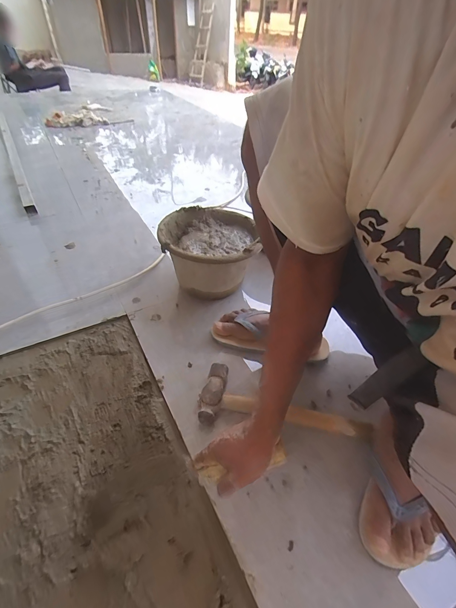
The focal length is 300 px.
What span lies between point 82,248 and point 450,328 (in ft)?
3.150

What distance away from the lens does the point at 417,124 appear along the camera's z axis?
171 millimetres

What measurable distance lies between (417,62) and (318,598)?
55.2 centimetres

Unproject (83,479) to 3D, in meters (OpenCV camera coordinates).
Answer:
(-0.225, 0.275, 0.474)

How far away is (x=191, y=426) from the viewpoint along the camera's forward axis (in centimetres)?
53.9

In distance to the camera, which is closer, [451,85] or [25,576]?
[451,85]

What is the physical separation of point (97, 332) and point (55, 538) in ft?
1.264

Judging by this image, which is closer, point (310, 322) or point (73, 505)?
point (310, 322)

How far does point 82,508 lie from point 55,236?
2.661ft

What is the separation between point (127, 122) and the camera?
2.138 meters

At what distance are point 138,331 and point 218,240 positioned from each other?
0.959 feet

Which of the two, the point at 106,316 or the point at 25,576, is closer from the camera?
the point at 25,576

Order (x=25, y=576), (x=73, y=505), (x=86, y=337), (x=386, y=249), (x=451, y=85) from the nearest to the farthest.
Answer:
1. (x=451, y=85)
2. (x=386, y=249)
3. (x=25, y=576)
4. (x=73, y=505)
5. (x=86, y=337)

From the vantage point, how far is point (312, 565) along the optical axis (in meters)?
0.410

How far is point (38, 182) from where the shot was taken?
127.4 cm

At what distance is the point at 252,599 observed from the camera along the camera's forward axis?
15.46 inches

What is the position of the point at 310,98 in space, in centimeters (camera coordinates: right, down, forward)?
(5.8, -14.4, 21.2)

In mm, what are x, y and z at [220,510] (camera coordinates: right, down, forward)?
(-12, 305, 448)

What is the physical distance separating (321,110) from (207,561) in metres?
0.532

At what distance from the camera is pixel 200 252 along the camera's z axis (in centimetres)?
71.6

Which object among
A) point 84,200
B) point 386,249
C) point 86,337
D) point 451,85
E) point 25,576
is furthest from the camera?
point 84,200

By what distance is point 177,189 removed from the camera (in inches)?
49.63

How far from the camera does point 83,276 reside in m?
0.836
